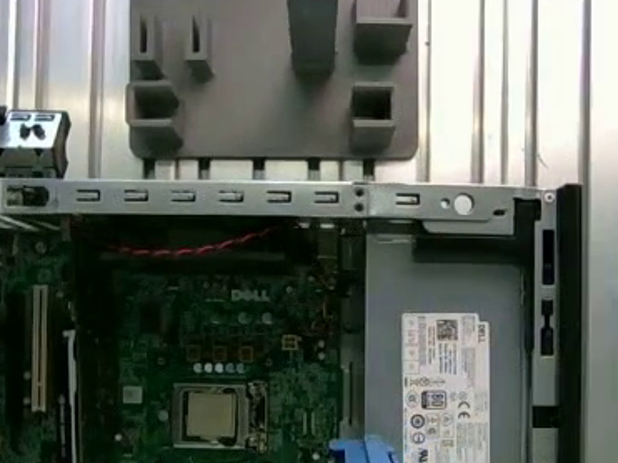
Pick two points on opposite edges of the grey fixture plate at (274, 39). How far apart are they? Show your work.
True span ≈ 21.1 cm
Edge pixels: (131, 39), (427, 41)
Apparent span = √((427 - 131)² + (41 - 39)²) = 296 px
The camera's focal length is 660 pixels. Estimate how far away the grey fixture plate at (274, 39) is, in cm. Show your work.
Depth = focal length · true span / apparent span = 660 · 21.1 / 296 = 47.0 cm
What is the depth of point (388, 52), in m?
0.47
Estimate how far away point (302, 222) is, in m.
0.33
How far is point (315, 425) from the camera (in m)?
0.46
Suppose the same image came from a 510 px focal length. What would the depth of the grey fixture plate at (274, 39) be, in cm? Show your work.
Depth = focal length · true span / apparent span = 510 · 21.1 / 296 = 36.4 cm
